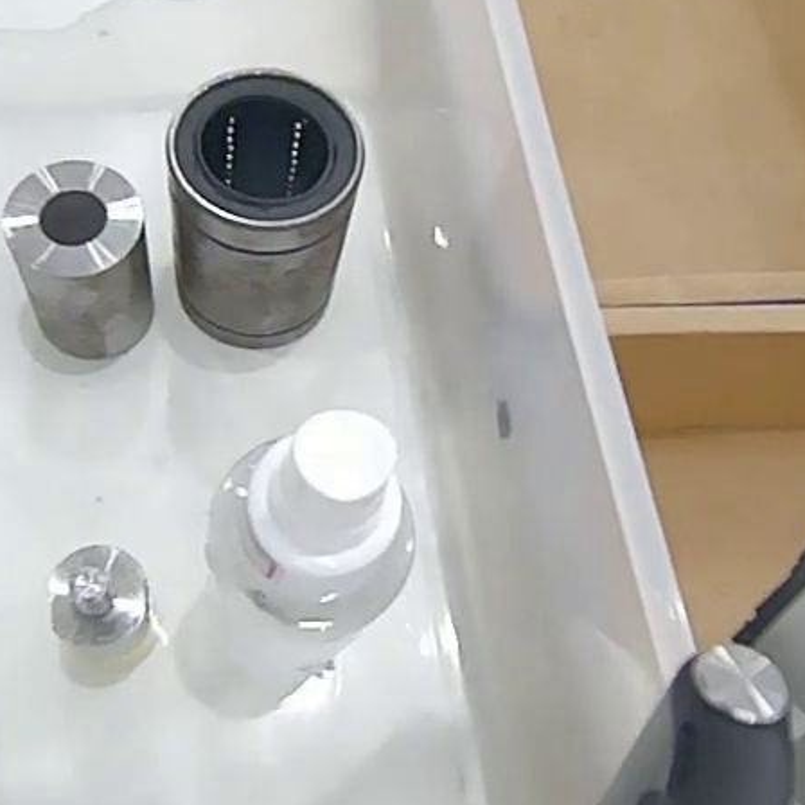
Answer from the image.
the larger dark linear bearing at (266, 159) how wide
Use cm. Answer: 4.6 centimetres
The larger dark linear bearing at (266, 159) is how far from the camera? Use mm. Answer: 250 millimetres
